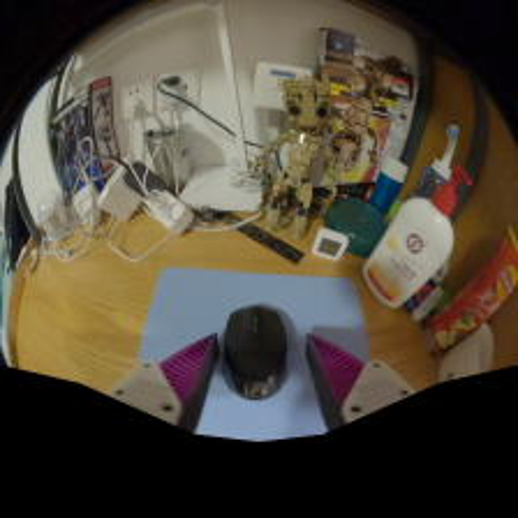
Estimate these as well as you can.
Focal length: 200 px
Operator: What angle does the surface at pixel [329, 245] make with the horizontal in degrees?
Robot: approx. 81°
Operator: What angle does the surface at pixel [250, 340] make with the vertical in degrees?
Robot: approx. 74°
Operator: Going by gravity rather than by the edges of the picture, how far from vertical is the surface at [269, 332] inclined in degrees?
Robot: approx. 67°
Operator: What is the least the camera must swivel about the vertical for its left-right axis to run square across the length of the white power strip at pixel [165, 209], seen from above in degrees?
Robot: approx. 56°
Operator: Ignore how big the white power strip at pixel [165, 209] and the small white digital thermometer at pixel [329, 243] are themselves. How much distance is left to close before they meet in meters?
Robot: approx. 0.176 meters
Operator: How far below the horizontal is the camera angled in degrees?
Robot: approx. 52°
